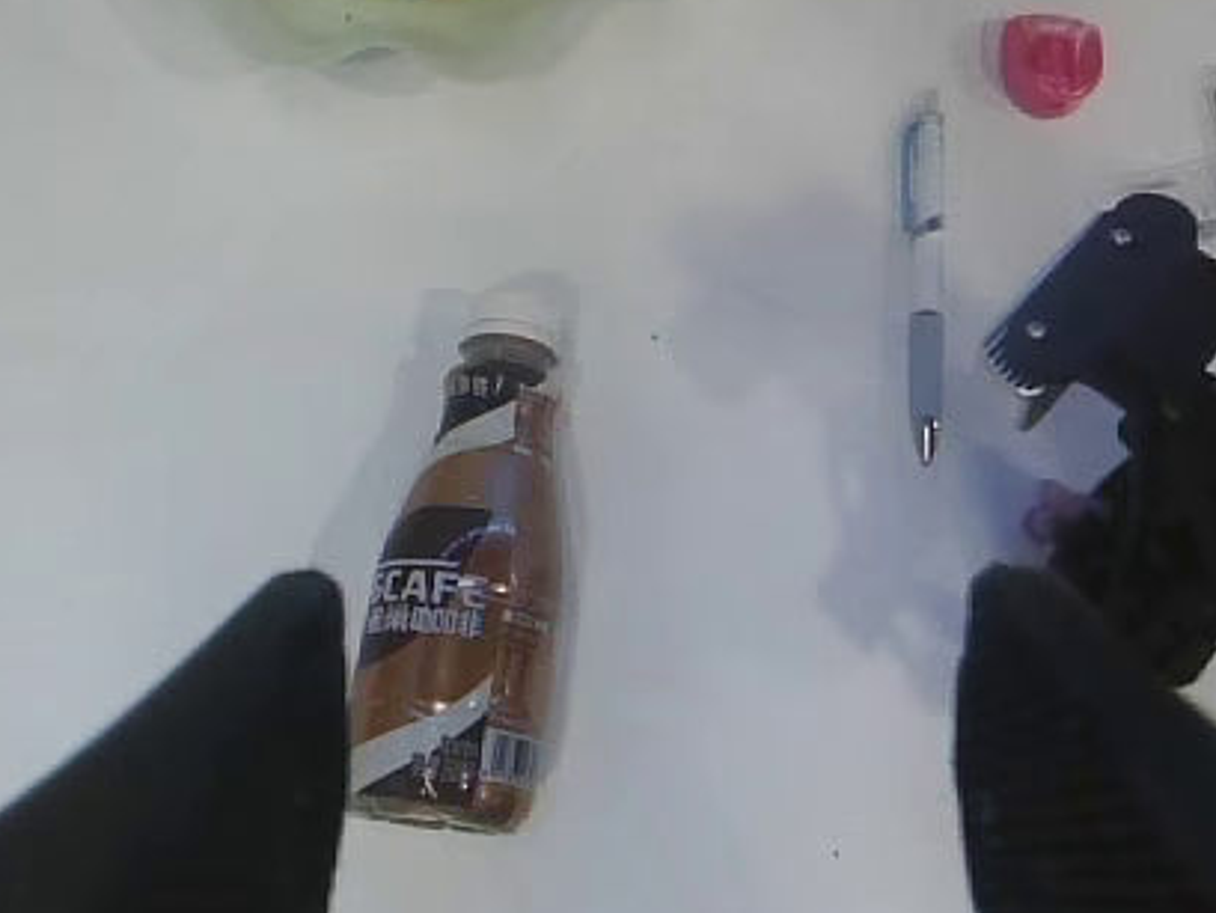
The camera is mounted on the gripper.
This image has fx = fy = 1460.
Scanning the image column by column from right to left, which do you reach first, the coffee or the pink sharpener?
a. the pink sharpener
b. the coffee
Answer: a. the pink sharpener
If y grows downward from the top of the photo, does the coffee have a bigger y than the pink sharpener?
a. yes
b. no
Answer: a. yes
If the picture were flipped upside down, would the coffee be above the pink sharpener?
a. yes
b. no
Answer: a. yes
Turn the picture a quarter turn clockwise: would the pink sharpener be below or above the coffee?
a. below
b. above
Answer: a. below
